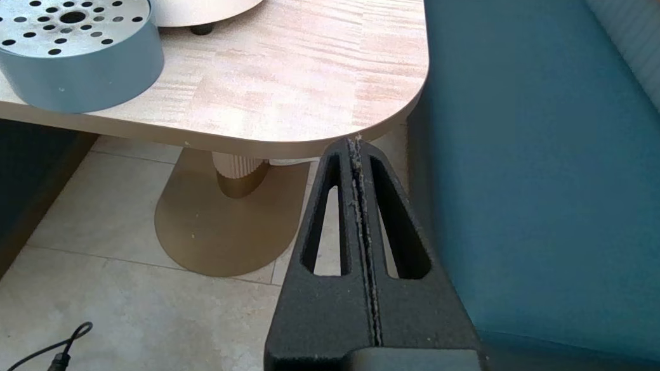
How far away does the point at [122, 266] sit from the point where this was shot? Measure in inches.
39.0 inches
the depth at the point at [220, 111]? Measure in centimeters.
32.4 centimeters
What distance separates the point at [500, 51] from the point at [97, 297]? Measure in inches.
43.7 inches
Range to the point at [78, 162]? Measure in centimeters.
113.8 centimeters
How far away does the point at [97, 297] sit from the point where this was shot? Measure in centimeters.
93.8 centimeters
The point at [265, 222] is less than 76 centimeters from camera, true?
no
